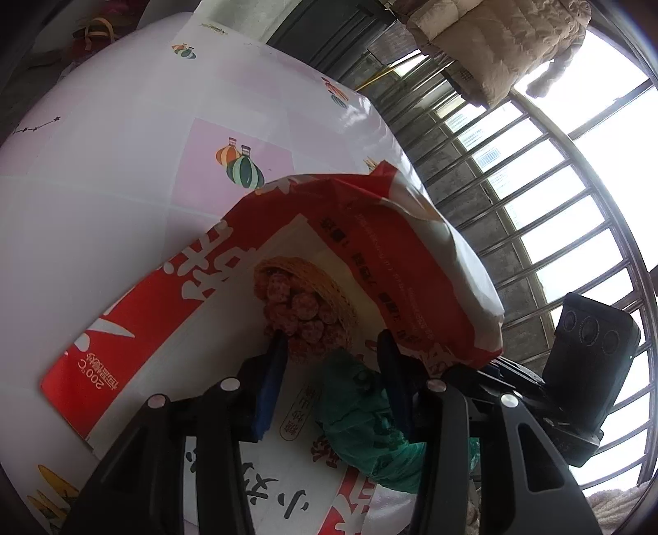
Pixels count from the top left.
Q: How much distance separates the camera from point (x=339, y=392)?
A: 12.3 cm
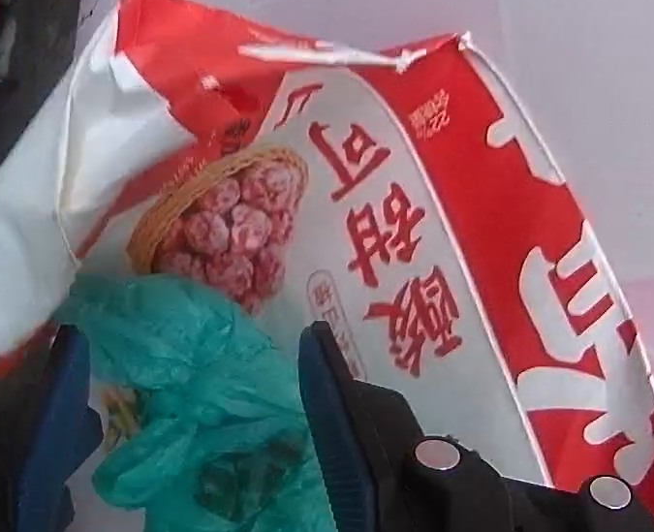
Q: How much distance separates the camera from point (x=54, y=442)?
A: 8.6 cm
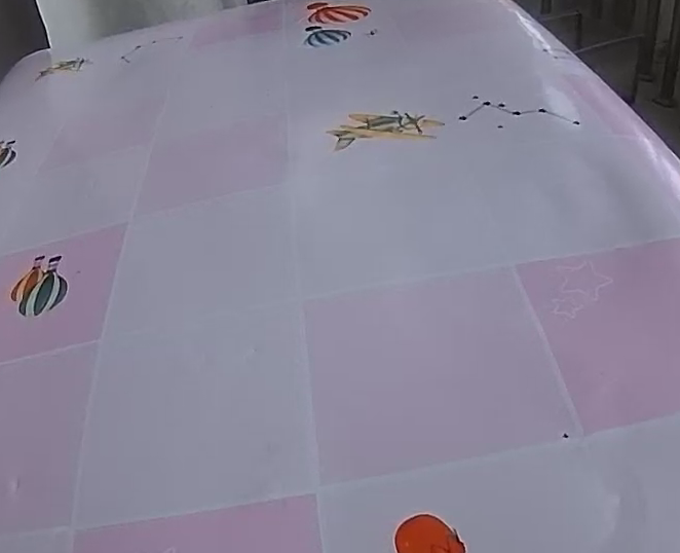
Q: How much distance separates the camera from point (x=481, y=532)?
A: 18.8 cm
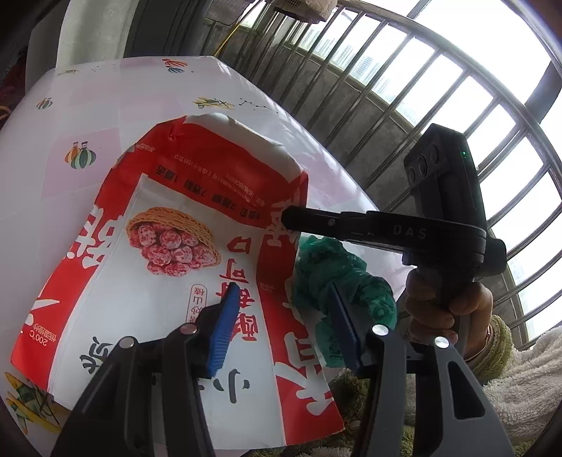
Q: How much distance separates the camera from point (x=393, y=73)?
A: 61.8 cm
